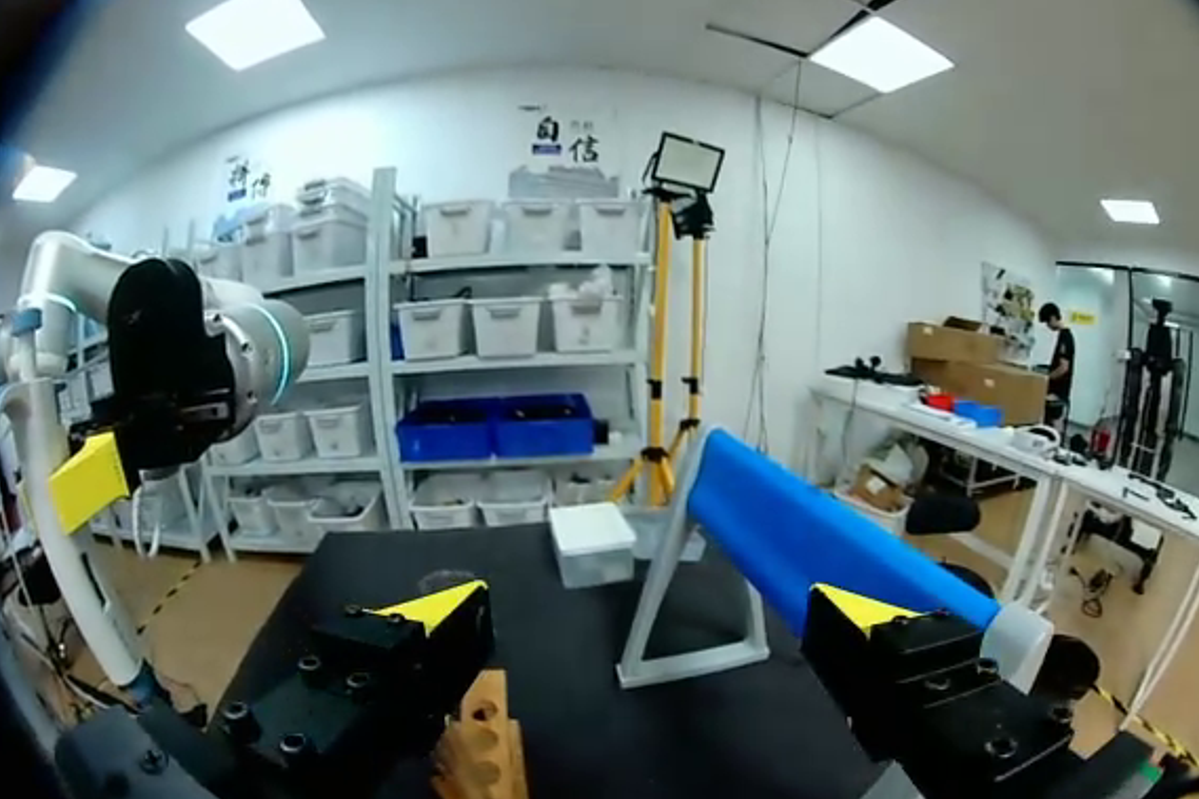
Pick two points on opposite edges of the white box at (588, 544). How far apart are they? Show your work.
Real span ≈ 11.0 cm
Opposite edges: (554, 551), (635, 536)
Span in pixels = √((635 - 554)² + (551 - 536)²) = 82 px
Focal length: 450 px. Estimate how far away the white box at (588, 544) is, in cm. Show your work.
Distance = focal length × real span / span in pixels = 450 × 11.0 / 82 = 60.4 cm
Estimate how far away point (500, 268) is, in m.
2.001
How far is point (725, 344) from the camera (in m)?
2.525
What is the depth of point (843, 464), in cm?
273.6
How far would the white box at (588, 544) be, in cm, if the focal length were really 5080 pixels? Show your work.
Distance = focal length × real span / span in pixels = 5080 × 11.0 / 82 = 681.5 cm
